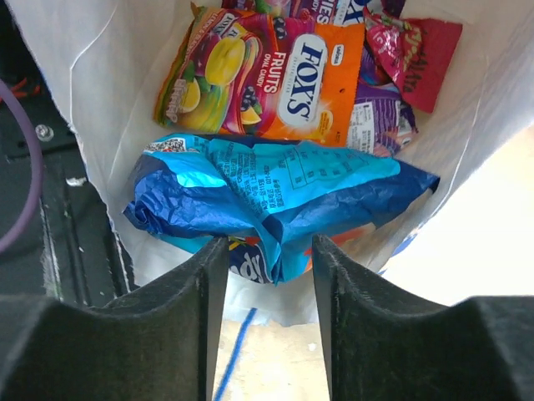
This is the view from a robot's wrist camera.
the purple packet at (375, 117) is the destination; in depth from the camera, the crumpled blue packet at (275, 196) goes farther
If the robot picked up the crumpled blue packet at (275, 196), it would carry it to the purple packet at (375, 117) by moving it to the right in the frame.
Vertical direction of the purple packet at (375, 117) from the crumpled blue packet at (275, 196) in the frame: up
